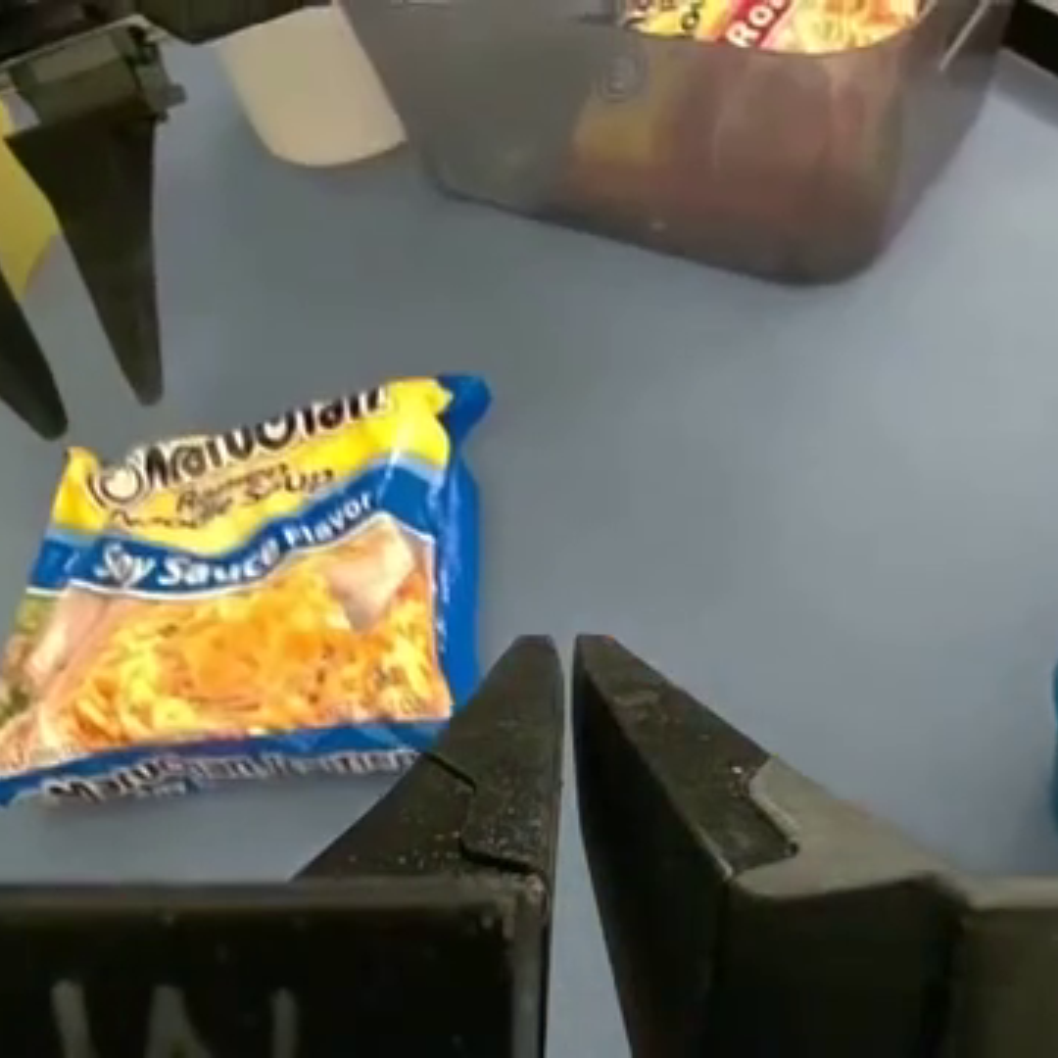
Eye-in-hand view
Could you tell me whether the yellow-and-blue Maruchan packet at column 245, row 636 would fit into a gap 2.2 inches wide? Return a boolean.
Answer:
False
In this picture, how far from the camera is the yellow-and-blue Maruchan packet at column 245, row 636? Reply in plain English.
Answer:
The camera depth at the yellow-and-blue Maruchan packet at column 245, row 636 is 9 inches.
